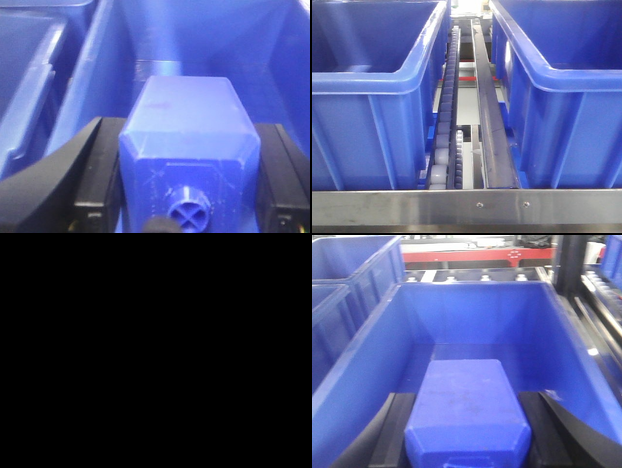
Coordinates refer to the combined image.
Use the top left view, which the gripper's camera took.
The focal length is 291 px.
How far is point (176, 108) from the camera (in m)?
0.104
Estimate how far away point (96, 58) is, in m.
0.375
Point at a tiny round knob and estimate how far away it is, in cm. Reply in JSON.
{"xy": [188, 213], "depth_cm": 8.2}
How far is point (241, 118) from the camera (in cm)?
9.5
